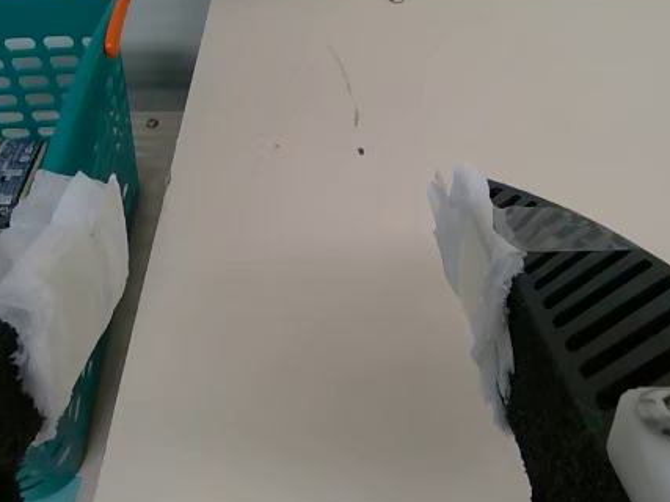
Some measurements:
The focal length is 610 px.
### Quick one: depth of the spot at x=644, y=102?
roughly 18.1 in

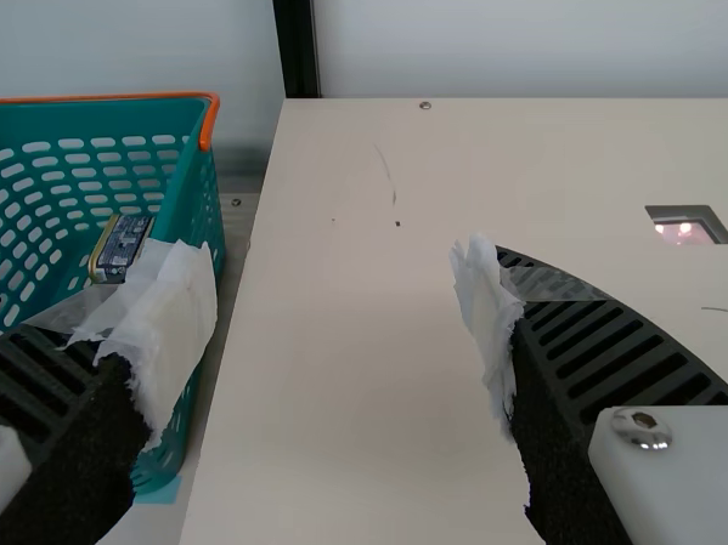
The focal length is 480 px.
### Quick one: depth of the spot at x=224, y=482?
roughly 11.4 in

